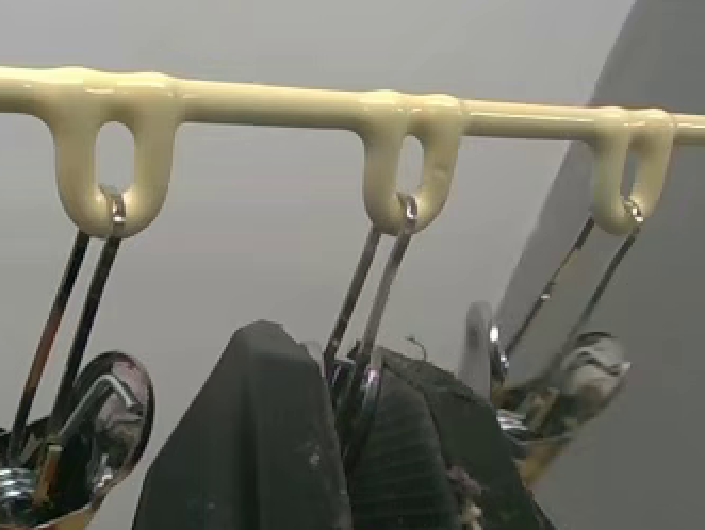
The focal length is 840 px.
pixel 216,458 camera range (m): 0.070
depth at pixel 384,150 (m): 0.122
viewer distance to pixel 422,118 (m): 0.124
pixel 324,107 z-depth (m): 0.118
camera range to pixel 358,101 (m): 0.119
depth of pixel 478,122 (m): 0.133
